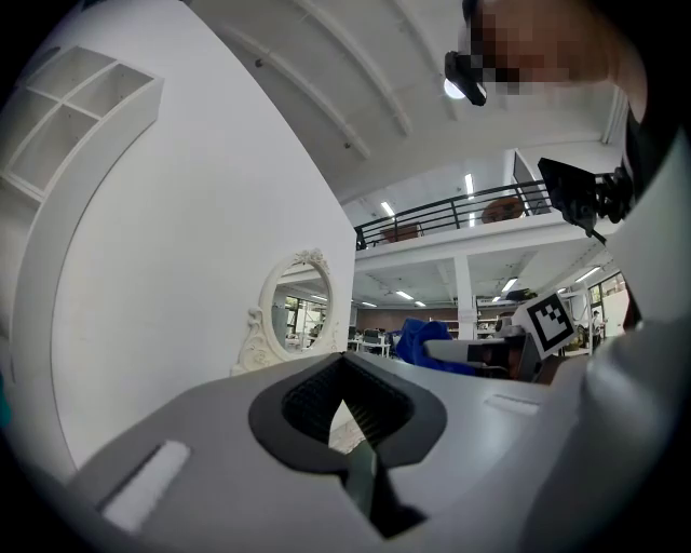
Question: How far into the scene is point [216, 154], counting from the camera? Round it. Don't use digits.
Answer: Sixty-two centimetres

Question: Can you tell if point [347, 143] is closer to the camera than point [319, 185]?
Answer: No

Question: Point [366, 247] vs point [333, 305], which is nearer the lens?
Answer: Point [333, 305]

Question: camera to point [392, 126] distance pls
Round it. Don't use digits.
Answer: Three hundred twenty-three centimetres

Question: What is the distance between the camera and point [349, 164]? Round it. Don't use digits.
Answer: Four hundred thirty centimetres

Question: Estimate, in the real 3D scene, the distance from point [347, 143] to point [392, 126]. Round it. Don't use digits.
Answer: One hundred twenty-seven centimetres

